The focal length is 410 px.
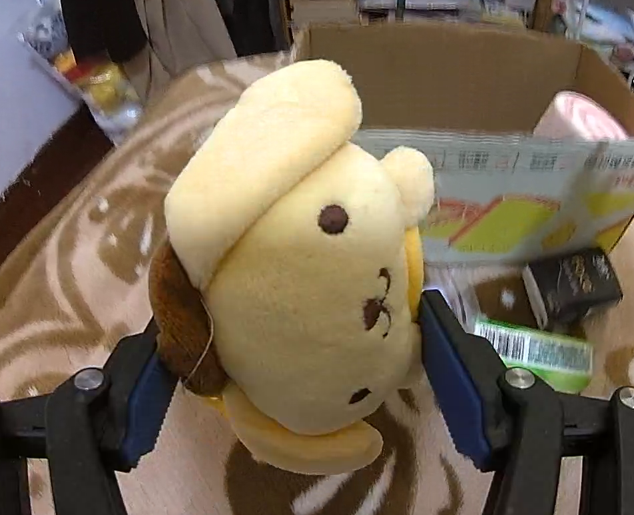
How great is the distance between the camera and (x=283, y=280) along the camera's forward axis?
86 millimetres

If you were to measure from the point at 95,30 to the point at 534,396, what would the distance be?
100.8 centimetres

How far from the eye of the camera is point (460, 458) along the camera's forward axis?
8.34 inches

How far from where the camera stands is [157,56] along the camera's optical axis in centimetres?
90.2

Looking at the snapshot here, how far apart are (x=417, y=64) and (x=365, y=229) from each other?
259 mm

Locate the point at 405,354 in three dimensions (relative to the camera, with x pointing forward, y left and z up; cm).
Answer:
(10.4, -2.3, -2.6)

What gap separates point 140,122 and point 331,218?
0.46m

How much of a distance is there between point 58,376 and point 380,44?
13.82 inches

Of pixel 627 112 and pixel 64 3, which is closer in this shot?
pixel 627 112

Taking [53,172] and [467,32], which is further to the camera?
[53,172]

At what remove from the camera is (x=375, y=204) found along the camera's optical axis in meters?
0.09

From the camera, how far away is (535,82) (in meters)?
0.29

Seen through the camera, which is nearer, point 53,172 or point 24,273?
point 24,273

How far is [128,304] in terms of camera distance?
0.28m

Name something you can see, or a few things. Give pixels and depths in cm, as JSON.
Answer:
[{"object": "yellow plush dog", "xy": [304, 263], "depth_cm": 8.5}]

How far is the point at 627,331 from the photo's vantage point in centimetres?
23.6

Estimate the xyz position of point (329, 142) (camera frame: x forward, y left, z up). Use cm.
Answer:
(8.5, -0.3, 2.4)

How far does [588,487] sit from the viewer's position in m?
0.06
